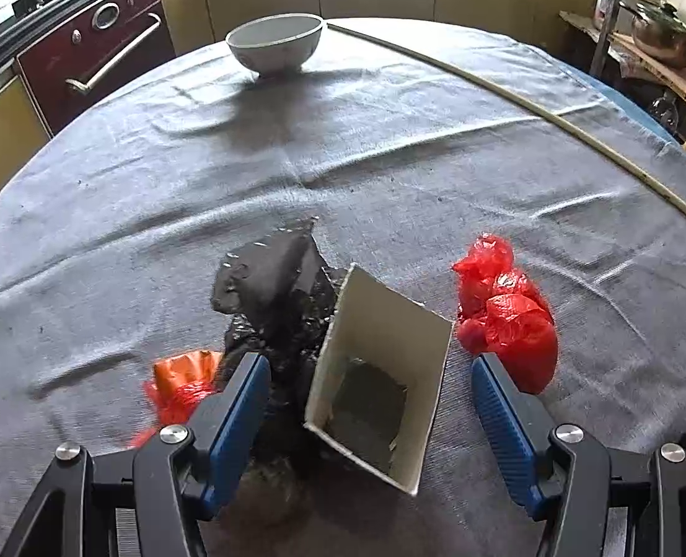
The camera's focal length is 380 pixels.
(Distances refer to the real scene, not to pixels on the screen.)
Please compute the straight-line distance between pixel 347,293 and pixel 352,179. Tell me briefly.
Answer:
About 18.2 cm apart.
camera to pixel 144,362 distance pls
Tell me briefly.
Answer:
About 21.0 cm from the camera.
closest to cam between pixel 329,51 and pixel 541,337? Answer in a sentence.
Answer:
I'd say pixel 541,337.
